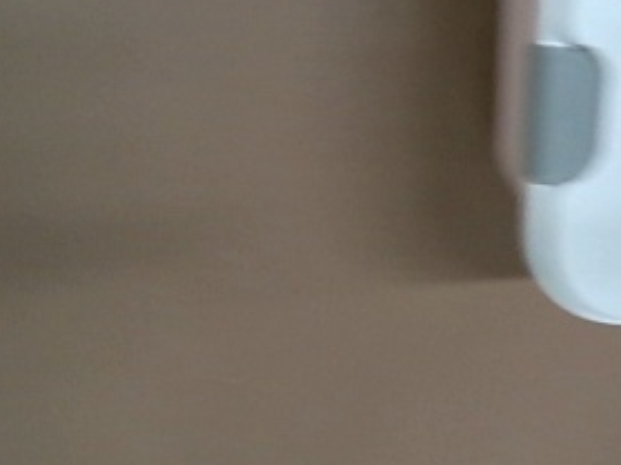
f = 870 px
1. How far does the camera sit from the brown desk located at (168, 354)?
From the lens, the brown desk located at (168, 354) is about 586 mm away.
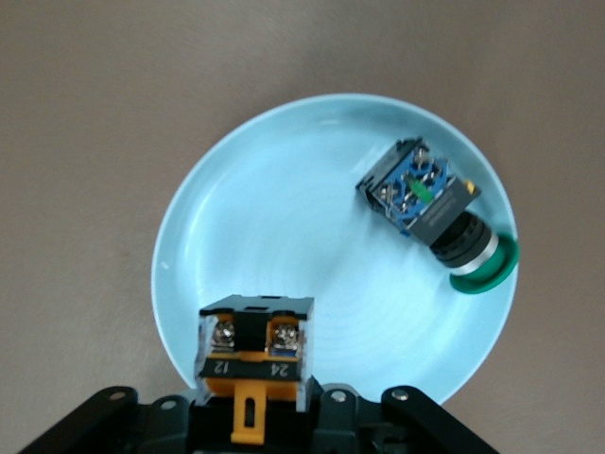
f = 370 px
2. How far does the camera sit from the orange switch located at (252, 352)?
From the lens, the orange switch located at (252, 352) is about 94 mm away.
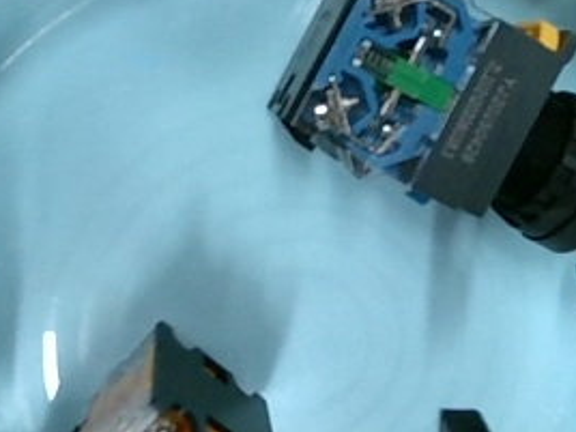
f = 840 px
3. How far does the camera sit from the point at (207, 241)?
From the lens, the point at (207, 241) is about 170 mm away.
